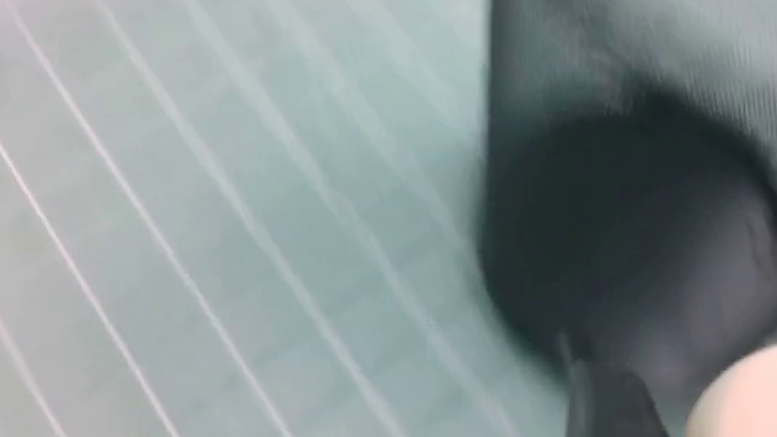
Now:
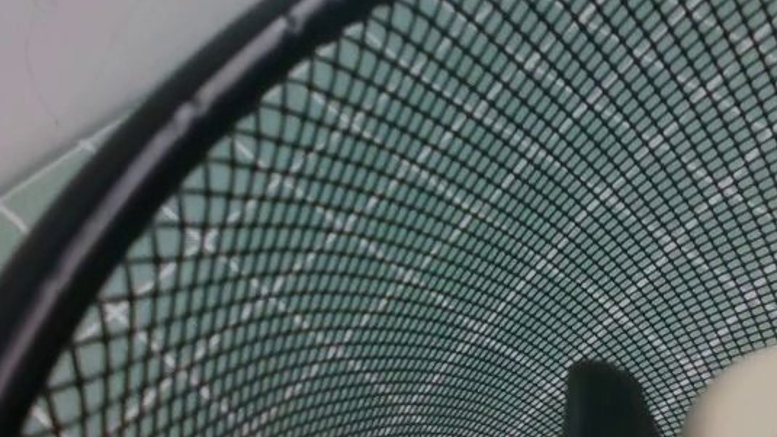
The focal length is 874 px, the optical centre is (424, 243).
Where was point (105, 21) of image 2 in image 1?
out of view
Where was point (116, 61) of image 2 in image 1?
out of view
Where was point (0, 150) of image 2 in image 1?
out of view
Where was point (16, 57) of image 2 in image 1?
out of view
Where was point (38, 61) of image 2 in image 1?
out of view
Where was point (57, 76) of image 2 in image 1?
out of view
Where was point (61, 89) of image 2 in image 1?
out of view
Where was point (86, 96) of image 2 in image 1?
out of view
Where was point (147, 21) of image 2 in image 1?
out of view
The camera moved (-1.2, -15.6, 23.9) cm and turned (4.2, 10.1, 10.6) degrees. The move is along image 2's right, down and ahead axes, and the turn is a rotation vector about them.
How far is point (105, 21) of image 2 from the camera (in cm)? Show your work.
Same point in image 1: out of view, so can't triangulate
Estimated depth: about 41.3 cm
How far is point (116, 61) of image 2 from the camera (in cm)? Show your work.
Same point in image 1: out of view, so can't triangulate
Estimated depth: about 42.8 cm
